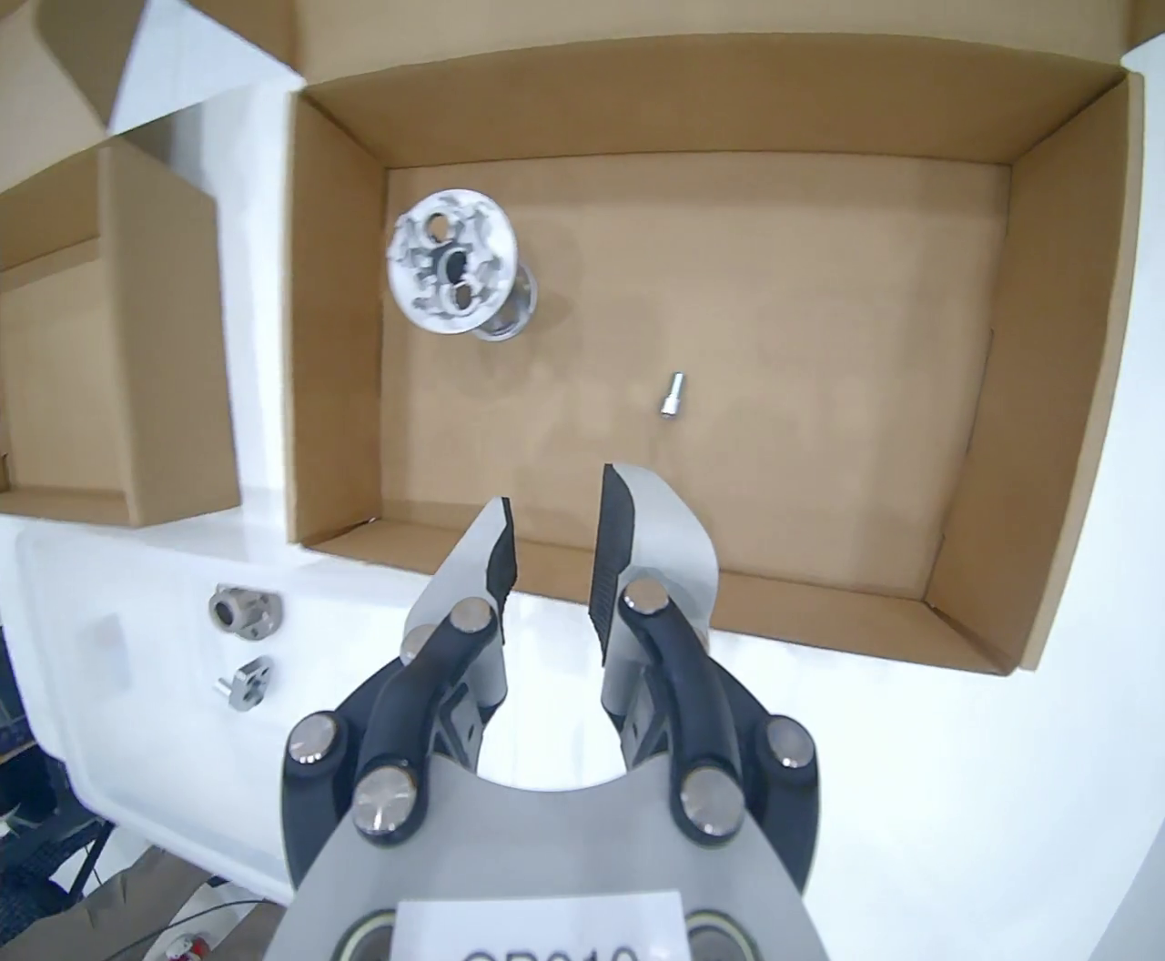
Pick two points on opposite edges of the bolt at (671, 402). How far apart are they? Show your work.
Actual size ≈ 2.5 cm
Edges: (666, 419), (682, 372)
Size in the image = √((682 - 666)² + (419 - 372)²) = 50 px
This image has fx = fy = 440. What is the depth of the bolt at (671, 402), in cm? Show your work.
Distance = focal length · actual size / size in the image = 440 · 2.5 / 50 = 22.0 cm
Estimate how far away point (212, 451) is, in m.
0.275
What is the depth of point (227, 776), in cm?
35.5
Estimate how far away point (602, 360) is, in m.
0.228
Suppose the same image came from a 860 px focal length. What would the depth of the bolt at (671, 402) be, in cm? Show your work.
Distance = focal length · actual size / size in the image = 860 · 2.5 / 50 = 43.0 cm
